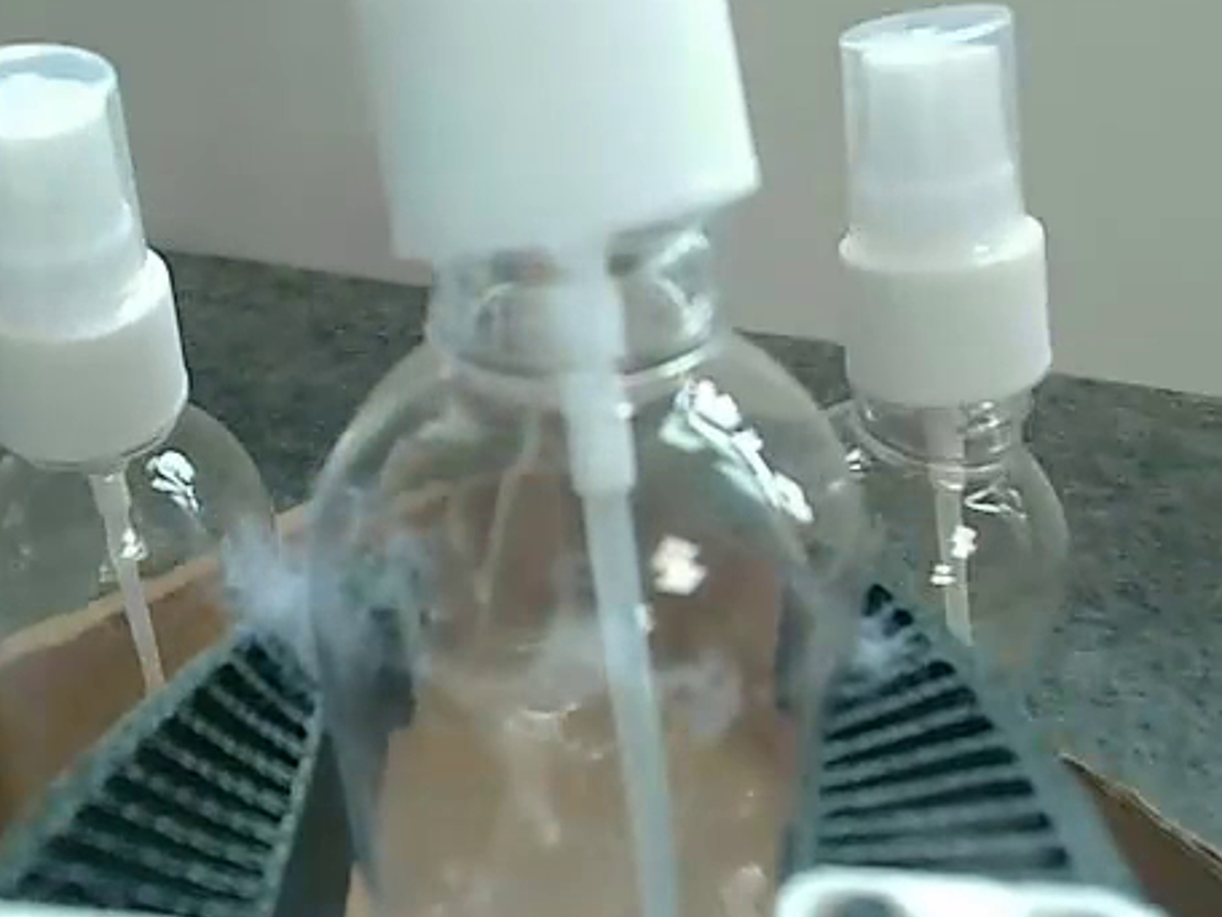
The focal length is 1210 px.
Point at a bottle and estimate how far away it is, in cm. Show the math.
Location: (947, 341)
Edges: (848, 356), (1049, 341)
Apparent size = sqrt((1049 - 848)**2 + (356 - 341)**2) = 202 px
True size ~ 2.2 cm
Distance = focal length * true size / apparent size = 1210 * 2.2 / 202 = 13.2 cm
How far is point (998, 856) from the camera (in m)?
0.08
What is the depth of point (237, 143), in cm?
36.4
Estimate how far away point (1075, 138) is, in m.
0.31
